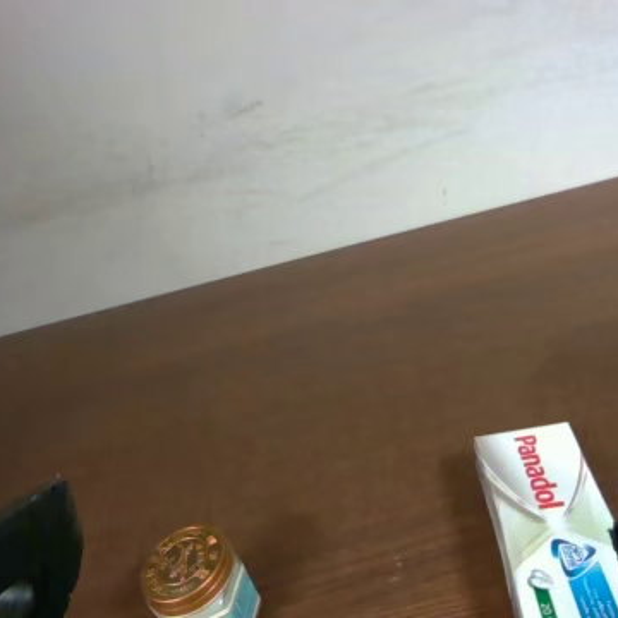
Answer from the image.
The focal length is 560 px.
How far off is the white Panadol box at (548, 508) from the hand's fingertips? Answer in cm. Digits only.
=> 18.6
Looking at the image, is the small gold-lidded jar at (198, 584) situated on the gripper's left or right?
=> left
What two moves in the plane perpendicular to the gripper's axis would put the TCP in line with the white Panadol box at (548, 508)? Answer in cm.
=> 8.8 right; 11.8 down
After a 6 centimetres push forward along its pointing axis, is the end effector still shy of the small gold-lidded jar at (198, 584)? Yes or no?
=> yes
